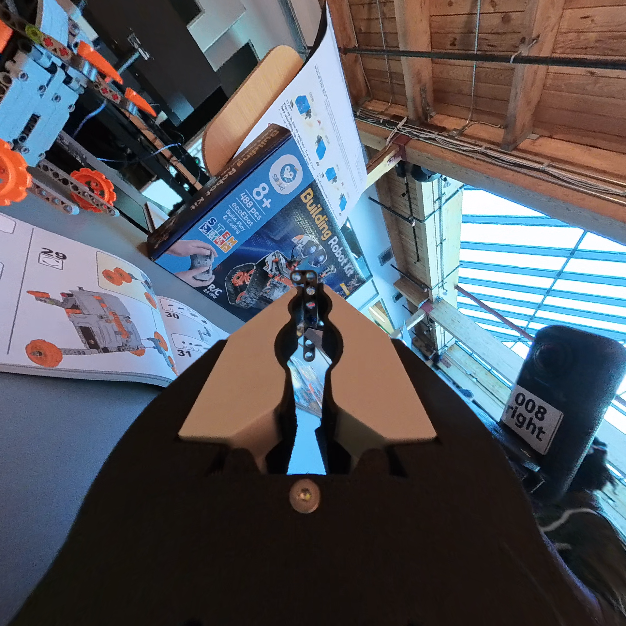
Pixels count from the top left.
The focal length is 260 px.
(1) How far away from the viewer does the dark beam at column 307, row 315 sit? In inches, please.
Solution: 5 inches
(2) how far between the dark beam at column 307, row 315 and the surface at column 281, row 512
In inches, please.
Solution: 4 inches
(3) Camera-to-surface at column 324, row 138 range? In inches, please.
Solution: 19 inches
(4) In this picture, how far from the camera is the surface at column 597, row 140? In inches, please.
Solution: 87 inches
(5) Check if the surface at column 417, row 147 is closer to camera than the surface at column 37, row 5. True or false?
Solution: false
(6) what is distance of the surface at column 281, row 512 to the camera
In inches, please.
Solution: 2 inches
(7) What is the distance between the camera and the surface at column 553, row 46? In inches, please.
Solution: 79 inches
